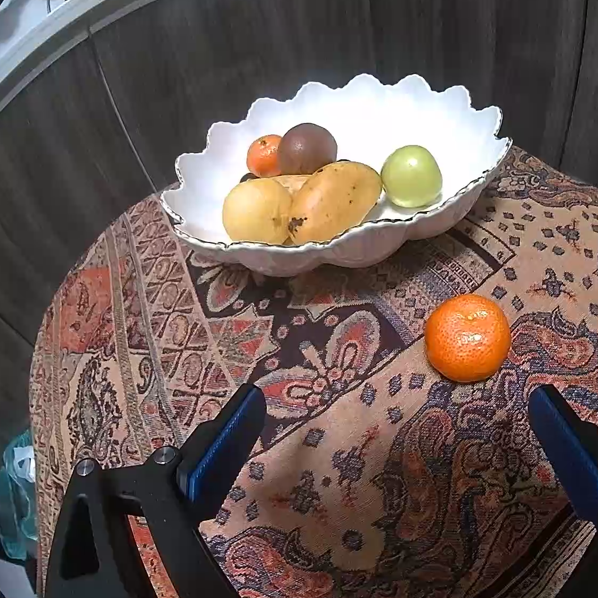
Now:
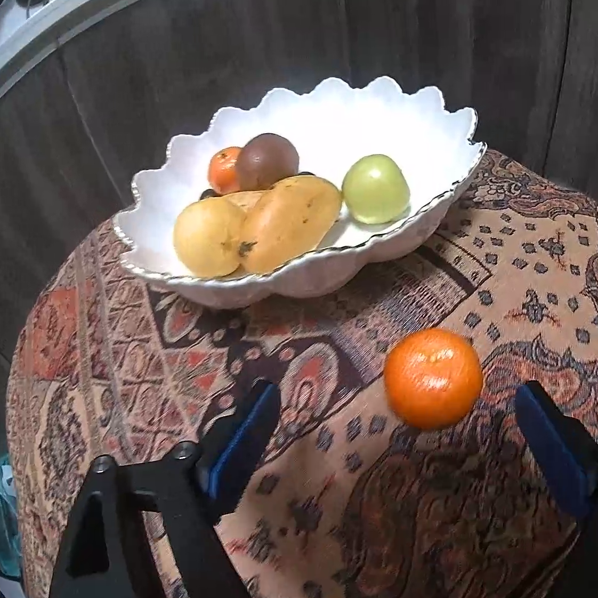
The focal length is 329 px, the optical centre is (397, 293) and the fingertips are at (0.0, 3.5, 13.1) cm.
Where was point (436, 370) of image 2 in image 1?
[473, 328]
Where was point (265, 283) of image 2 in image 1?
[322, 251]
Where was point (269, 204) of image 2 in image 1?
[318, 186]
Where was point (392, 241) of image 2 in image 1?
[434, 218]
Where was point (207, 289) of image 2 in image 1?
[268, 254]
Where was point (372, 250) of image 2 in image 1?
[417, 225]
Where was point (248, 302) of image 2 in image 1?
[300, 271]
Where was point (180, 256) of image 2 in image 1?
[230, 230]
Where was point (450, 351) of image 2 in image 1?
[484, 312]
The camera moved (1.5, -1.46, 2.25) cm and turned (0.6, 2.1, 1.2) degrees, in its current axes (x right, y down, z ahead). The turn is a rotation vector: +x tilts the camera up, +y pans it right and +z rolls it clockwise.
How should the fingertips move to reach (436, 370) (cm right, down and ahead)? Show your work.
Match in image 1: (473, 328)
Lens distortion: small
Without the rotation = (473, 328) rotated by (-0.6, -2.1, -1.2) degrees = (461, 330)
Shift in y = 330 - 370 = -40 px
Pixels from centre = 330 - 293 = 37 px
Depth = (focal length * move down - pixels from centre * move ahead) / shift = (329 * (-1.46) - 37 * 2.25) / (-40) = (-480.34 - 83.25) / (-40) = -563.59 / (-40) = 14.1 cm
Right of the camera = (x - centre x) * depth / focal length = (436 - 397) * 14.1 / 329 = 1.7 cm
Down from the camera = (y - centre y) * depth / focal length = (370 - 293) * 14.1 / 329 = 3.3 cm
From the fingertips = (right, down, depth) - fingertips = (1.7, 3.3, 14.1) - (0.0, 3.5, 13.1) = (1.7, -0.2, 1.0) cm
Between the fingers? maybe
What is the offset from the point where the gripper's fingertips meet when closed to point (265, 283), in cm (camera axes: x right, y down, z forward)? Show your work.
Match in image 1: (322, 251)
Lens distortion: too large to triangulate
Depth: about 14.1 cm
Right of the camera: about -6.0 cm
Down from the camera: about -0.4 cm
From the fingertips = (right, down, depth) - fingertips = (-6.0, -0.4, 14.1) - (0.0, 3.5, 13.1) = (-6.0, -3.9, 1.0) cm
Between the fingers? no
